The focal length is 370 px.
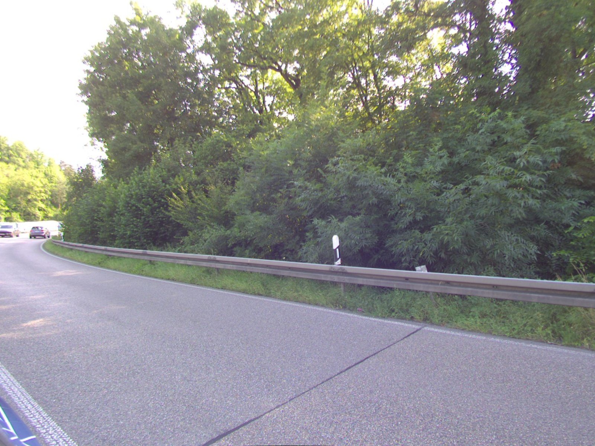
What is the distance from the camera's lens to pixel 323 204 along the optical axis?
924cm

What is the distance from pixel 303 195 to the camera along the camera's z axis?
11.1 metres

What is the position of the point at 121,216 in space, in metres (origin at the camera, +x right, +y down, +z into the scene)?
(-9.58, -0.35, 20.02)

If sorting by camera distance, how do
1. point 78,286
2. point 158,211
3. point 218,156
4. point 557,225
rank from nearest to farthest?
point 557,225
point 78,286
point 158,211
point 218,156

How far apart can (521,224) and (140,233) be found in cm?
1497

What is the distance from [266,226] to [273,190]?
2.37 meters

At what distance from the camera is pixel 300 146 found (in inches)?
430

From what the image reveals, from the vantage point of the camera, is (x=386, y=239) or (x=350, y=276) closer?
(x=350, y=276)

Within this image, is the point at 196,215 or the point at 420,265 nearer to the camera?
the point at 420,265

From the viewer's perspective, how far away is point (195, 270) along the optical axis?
10693 millimetres

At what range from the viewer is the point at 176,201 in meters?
15.4

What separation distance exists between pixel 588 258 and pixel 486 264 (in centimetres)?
203

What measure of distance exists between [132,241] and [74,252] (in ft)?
25.6

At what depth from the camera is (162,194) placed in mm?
17166

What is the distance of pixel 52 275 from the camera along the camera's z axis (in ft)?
39.4

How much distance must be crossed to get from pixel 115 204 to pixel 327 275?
659 inches

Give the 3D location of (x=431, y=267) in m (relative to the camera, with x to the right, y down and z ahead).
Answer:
(2.59, 0.84, 7.25)

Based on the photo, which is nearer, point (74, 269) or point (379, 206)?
point (379, 206)

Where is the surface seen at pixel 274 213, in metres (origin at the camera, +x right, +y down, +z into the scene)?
(-0.69, -0.27, 10.96)

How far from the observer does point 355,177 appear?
26.5ft

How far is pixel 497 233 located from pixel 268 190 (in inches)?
256

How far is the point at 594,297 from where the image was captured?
15.4 ft

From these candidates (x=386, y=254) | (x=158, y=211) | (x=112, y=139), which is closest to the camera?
(x=386, y=254)
